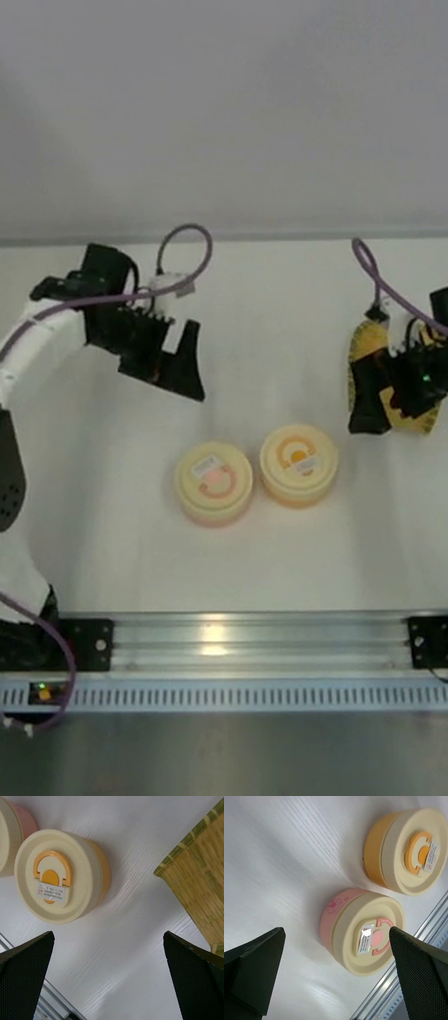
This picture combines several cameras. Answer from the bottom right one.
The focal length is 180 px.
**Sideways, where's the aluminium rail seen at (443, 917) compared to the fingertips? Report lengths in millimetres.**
right 268 mm

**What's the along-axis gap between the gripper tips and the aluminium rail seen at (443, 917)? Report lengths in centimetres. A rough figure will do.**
19 cm

